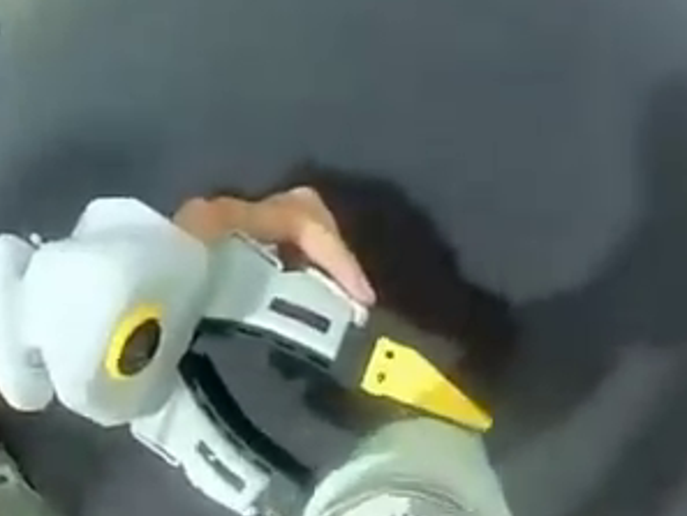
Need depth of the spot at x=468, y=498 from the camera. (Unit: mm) ~103 millimeters
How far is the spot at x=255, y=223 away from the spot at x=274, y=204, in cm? ~1.3 centimeters
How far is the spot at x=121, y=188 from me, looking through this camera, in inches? ~12.9 inches
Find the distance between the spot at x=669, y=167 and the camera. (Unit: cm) ~24.6 centimeters
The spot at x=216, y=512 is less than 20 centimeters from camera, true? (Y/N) N
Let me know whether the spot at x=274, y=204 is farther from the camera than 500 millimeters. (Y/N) N
